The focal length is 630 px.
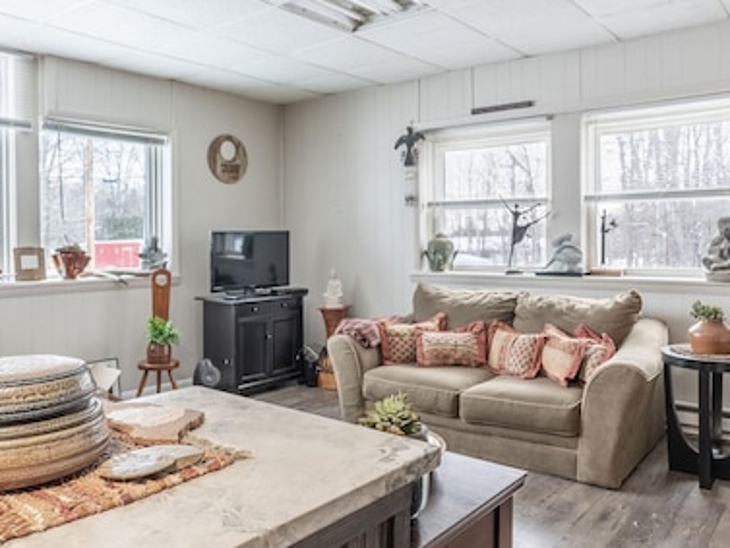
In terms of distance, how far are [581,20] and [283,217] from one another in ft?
11.0

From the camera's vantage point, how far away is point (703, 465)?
3.08 metres

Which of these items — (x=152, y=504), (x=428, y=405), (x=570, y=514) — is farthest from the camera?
(x=428, y=405)

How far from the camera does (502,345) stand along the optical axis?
3856mm

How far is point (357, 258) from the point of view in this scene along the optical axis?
18.1ft

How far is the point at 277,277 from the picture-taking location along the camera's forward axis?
5.46 m

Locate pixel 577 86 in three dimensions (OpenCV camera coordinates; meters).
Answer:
(1.45, -1.28, 4.18)

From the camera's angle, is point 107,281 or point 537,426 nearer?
point 537,426

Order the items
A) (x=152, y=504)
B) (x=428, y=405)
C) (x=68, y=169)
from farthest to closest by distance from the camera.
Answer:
(x=68, y=169) > (x=428, y=405) > (x=152, y=504)

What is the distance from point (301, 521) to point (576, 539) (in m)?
2.17

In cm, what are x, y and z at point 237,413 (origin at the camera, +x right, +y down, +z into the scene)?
(-26, 28, 131)

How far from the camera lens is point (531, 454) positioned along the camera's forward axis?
3333mm

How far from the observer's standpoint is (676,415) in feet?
11.7

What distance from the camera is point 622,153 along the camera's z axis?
4.16 metres

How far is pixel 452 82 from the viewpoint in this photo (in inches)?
189

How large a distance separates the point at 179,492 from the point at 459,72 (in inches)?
173

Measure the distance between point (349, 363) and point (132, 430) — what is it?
289 cm

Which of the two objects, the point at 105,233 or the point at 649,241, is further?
the point at 105,233

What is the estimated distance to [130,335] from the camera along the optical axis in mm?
4934

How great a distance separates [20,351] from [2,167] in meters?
1.24

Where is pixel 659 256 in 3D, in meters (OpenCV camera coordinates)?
(1.92, -0.12, 4.05)

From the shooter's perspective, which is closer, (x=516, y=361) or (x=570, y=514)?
(x=570, y=514)

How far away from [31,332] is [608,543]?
3.74m
